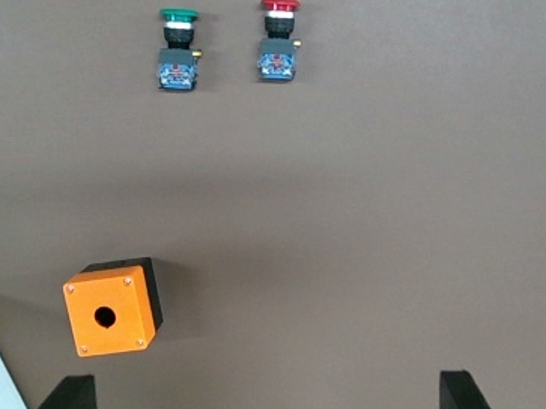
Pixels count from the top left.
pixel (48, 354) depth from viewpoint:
0.678 m
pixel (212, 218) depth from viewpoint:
0.627 m
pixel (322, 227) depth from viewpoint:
0.619 m
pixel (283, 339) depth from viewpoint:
0.651 m
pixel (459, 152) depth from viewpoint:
0.589 m
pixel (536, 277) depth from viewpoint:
0.611 m
